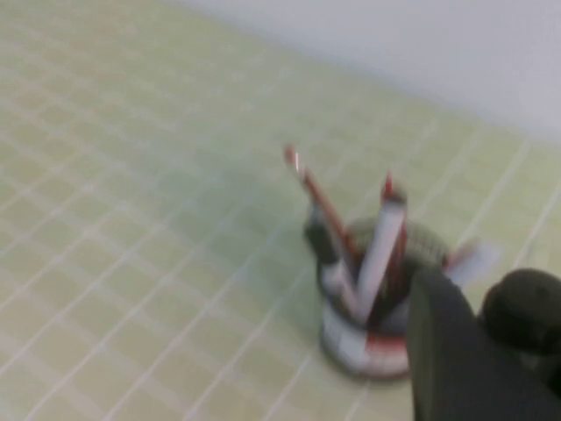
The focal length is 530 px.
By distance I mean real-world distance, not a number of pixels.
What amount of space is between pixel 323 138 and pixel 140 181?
19.8cm

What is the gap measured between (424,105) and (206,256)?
0.308 metres

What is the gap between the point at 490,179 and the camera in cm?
52.1

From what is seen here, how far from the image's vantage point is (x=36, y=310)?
1.476 feet

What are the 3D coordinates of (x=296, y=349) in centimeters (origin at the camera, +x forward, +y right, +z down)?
(41.3, 1.8, 10.4)

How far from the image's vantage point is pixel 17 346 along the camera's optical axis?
0.431m

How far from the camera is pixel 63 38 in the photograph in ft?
2.366

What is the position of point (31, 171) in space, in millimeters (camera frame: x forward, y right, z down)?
(554, -251, -47)

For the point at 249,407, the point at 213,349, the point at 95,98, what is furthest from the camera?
the point at 95,98

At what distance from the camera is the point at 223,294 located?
44.9 centimetres

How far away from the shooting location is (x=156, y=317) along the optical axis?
43.9 centimetres

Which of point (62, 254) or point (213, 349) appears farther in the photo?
point (62, 254)

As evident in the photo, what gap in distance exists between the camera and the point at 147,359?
0.416m

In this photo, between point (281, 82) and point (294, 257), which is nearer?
point (294, 257)

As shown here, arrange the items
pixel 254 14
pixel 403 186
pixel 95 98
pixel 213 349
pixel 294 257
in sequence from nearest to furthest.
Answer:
pixel 213 349, pixel 294 257, pixel 403 186, pixel 95 98, pixel 254 14

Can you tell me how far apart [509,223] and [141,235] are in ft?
1.107

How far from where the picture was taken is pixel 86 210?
51.8 centimetres

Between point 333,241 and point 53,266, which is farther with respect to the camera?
point 53,266

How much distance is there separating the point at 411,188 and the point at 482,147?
9.9 centimetres

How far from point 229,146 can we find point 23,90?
279 millimetres

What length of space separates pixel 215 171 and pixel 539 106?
1.093 ft

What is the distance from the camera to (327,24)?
2.055 feet

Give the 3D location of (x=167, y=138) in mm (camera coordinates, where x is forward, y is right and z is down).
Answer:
(580, -115, -86)
